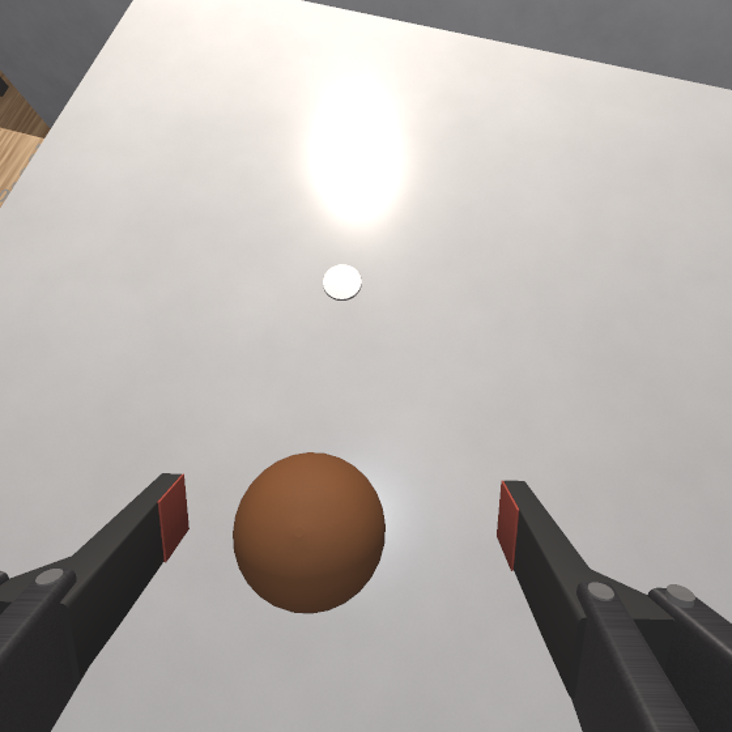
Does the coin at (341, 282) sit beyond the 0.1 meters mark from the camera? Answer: Yes.
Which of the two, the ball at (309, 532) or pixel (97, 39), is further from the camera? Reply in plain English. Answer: Checking the ball at (309, 532) against pixel (97, 39), the farther from the camera turns out to be pixel (97, 39).
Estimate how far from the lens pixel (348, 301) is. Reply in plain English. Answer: Judging by eye, pixel (348, 301) is 0.232 meters from the camera.
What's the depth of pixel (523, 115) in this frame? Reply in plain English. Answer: Along the camera's viewing axis, pixel (523, 115) is 0.266 meters out.
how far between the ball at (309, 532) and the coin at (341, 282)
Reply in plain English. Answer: The real-world distance between the ball at (309, 532) and the coin at (341, 282) is approximately 0.129 meters.
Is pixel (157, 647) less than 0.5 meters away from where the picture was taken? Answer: Yes.
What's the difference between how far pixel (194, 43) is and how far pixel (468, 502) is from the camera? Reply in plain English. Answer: Compared with pixel (468, 502), pixel (194, 43) is farther from the lens by 0.085 meters.
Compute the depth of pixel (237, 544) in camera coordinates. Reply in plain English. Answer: Seen from the camera, pixel (237, 544) lies at a depth of 0.157 meters.
